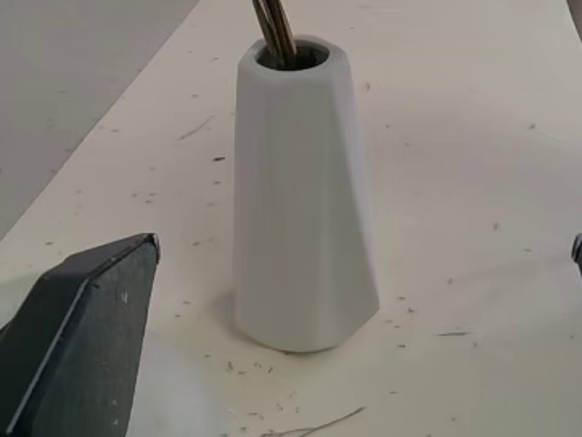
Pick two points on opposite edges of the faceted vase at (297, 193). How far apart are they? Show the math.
Real size ≈ 5.4 cm
Endpoints: (234, 197), (361, 191)
Size in the image = √((361 − 234)² + (197 − 191)²) = 127 px
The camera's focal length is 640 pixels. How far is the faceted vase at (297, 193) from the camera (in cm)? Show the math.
Distance from the camera = focal length × real size / size in the image = 640 × 5.4 / 127 = 27.2 cm
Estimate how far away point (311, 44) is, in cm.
25.1
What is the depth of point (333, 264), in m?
0.282
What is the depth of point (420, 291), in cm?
34.1
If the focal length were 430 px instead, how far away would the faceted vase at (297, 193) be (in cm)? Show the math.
Distance from the camera = focal length × real size / size in the image = 430 × 5.4 / 127 = 18.3 cm
